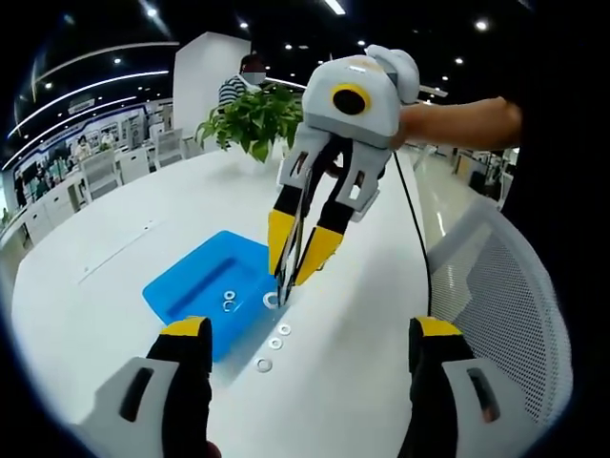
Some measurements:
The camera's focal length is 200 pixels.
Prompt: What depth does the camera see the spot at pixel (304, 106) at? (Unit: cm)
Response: 13.9 cm

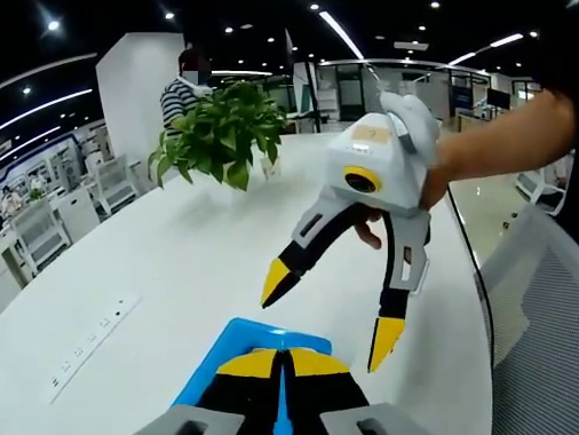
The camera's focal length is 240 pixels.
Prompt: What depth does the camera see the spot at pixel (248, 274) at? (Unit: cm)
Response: 41.3 cm

